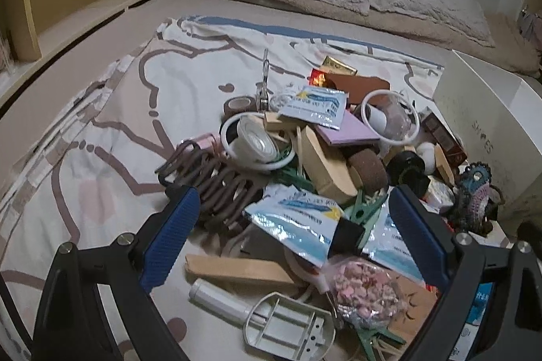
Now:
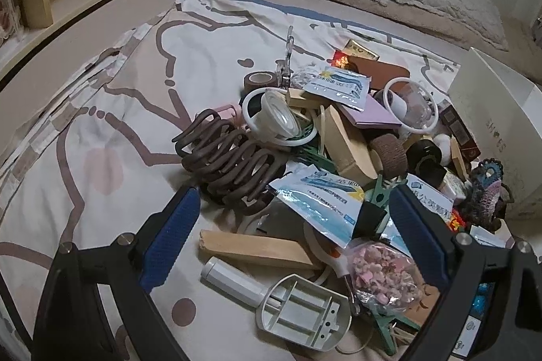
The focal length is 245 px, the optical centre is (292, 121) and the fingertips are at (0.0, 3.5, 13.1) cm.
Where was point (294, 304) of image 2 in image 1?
[279, 320]
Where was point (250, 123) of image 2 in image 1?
[228, 150]
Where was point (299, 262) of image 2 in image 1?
[280, 281]
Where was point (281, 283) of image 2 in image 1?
[264, 300]
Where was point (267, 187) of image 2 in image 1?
[243, 213]
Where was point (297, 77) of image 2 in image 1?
[275, 100]
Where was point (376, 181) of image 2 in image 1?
[356, 197]
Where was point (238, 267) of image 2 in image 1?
[223, 287]
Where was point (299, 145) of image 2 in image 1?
[277, 168]
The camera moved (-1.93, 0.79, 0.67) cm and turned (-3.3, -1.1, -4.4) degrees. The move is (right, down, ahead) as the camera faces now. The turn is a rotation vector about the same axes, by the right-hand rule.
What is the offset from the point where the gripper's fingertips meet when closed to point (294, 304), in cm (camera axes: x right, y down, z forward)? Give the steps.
In image 1: (279, 320)
Lens distortion: too large to triangulate
Depth: about 13.4 cm
Right of the camera: about 0.1 cm
Down from the camera: about 12.6 cm
From the fingertips = (right, down, depth) - fingertips = (0.1, 12.6, 13.4) - (0.0, 3.5, 13.1) = (0.1, 9.1, 0.3) cm
If I closed now, would that point be between the fingertips? no
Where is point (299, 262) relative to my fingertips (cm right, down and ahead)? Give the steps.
In image 1: (280, 281)
Lens distortion: too large to triangulate
Depth: about 14.8 cm
Right of the camera: about 0.4 cm
Down from the camera: about 9.7 cm
From the fingertips = (right, down, depth) - fingertips = (0.4, 9.7, 14.8) - (0.0, 3.5, 13.1) = (0.4, 6.2, 1.7) cm
If I closed now, would that point be between the fingertips? no
